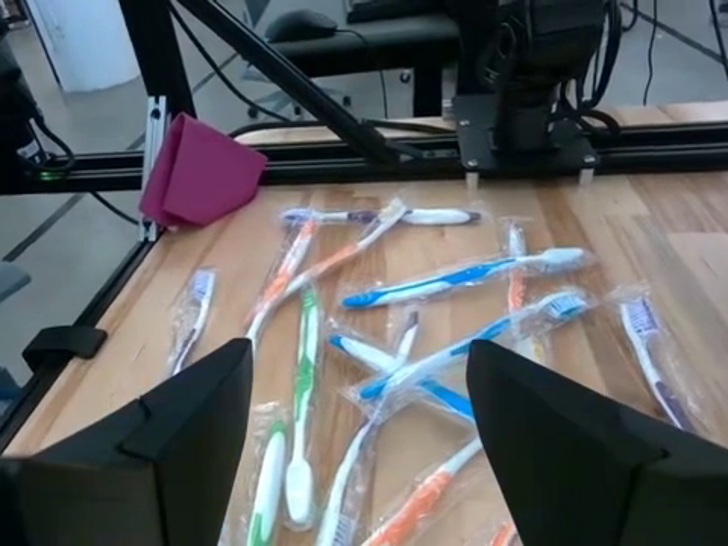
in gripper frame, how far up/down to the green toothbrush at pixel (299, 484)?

down: 13 centimeters

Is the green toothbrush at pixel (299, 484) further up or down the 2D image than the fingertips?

down

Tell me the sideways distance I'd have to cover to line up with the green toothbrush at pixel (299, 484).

left: 2 centimeters

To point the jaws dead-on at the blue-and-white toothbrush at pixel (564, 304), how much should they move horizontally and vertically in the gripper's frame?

right: 16 centimeters; down: 8 centimeters

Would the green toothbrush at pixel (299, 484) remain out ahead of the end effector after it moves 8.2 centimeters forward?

yes

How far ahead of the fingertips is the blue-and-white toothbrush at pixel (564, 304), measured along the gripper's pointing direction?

roughly 21 centimeters

